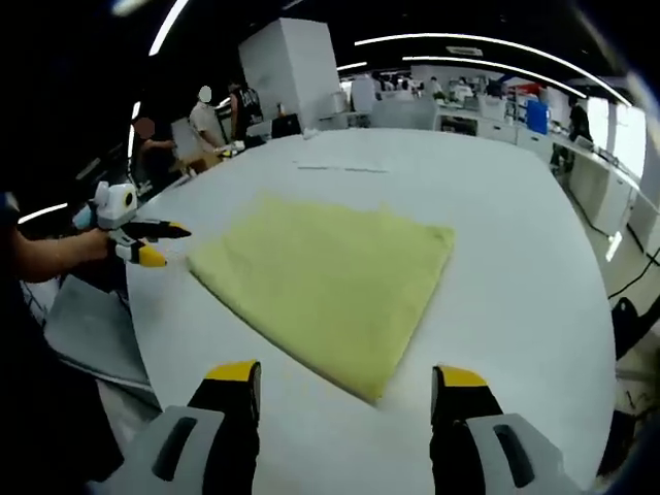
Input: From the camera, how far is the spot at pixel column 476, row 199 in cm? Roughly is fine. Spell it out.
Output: thirty-three centimetres
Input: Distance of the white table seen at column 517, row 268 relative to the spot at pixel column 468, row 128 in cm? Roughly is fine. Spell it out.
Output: four hundred eighteen centimetres
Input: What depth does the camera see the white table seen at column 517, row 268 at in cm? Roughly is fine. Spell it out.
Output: twenty centimetres
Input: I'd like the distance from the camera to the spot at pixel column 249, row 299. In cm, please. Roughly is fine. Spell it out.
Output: twenty-four centimetres
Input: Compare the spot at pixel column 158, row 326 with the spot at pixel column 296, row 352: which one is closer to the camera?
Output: the spot at pixel column 296, row 352
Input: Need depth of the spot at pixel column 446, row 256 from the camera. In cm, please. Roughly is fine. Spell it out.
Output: twenty-four centimetres
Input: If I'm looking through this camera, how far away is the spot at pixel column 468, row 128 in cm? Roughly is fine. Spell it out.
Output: two hundred eighty-eight centimetres
